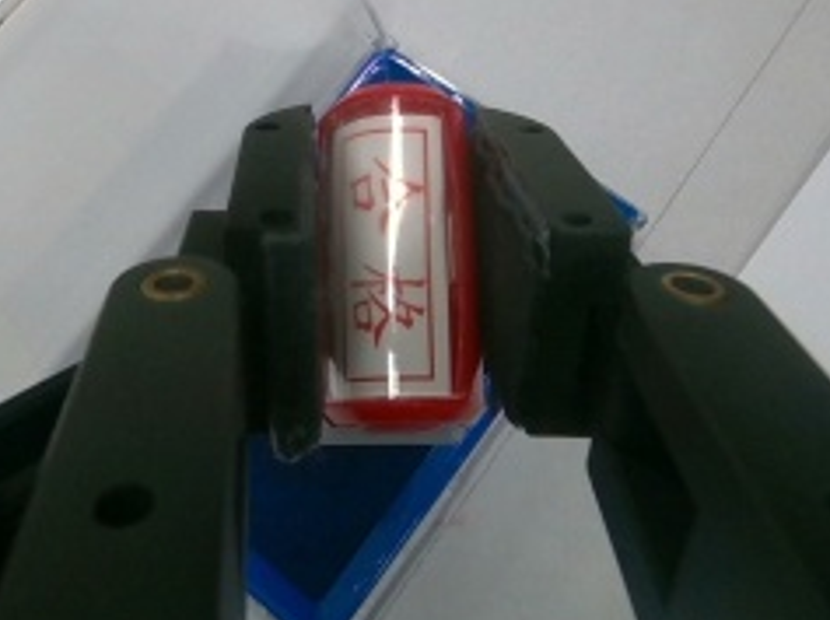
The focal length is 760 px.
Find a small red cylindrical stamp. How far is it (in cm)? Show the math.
Pixel: (393, 131)
Endpoints: (395, 85), (405, 428)
Span in the image = sqrt((405 - 395)**2 + (428 - 85)**2) = 343 px
Actual span ~ 4.7 cm
Depth = focal length * actual span / span in the image = 760 * 4.7 / 343 = 10.4 cm
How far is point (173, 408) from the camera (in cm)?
6.3
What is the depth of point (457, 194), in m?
0.106
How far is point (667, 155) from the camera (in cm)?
21.2
